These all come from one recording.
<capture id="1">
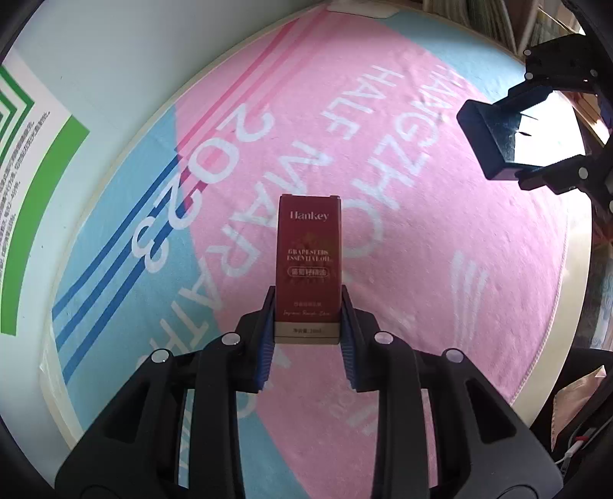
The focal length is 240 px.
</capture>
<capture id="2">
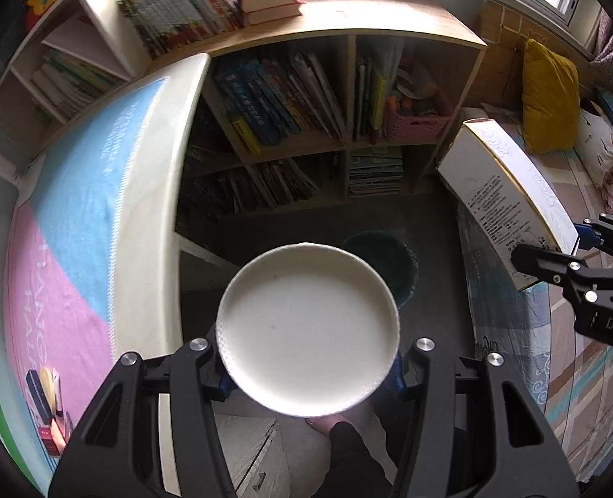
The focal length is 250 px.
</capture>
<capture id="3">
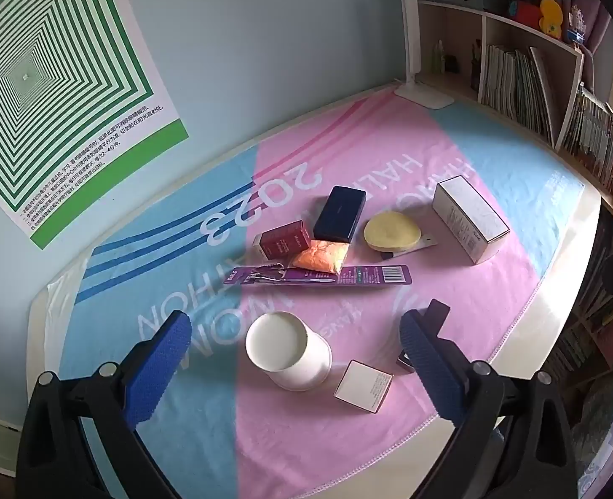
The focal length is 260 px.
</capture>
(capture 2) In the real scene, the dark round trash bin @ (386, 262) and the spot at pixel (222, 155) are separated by 0.60 metres, point to point.
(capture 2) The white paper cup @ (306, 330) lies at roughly 0.08 metres from the camera.
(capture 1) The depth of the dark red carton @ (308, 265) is 0.10 metres.
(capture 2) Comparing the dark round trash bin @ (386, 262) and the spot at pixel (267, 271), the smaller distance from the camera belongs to the spot at pixel (267, 271).
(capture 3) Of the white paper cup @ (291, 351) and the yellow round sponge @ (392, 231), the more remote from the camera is the yellow round sponge.
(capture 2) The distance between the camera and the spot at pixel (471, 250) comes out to 0.68 metres.
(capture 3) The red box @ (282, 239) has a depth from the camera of 0.32 metres.
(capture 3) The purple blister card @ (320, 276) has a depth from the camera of 0.31 metres.
